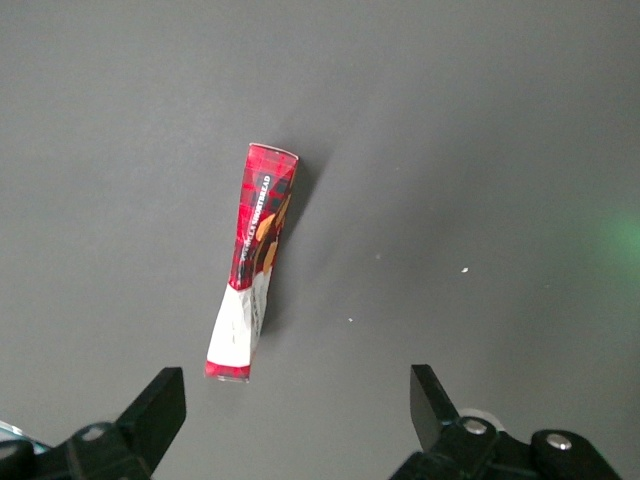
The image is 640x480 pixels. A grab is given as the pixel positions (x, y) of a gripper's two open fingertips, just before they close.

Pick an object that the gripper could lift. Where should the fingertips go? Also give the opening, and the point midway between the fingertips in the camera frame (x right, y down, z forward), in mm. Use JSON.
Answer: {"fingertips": [[221, 260], [267, 269]], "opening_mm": 42, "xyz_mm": [-72, 18, 353]}

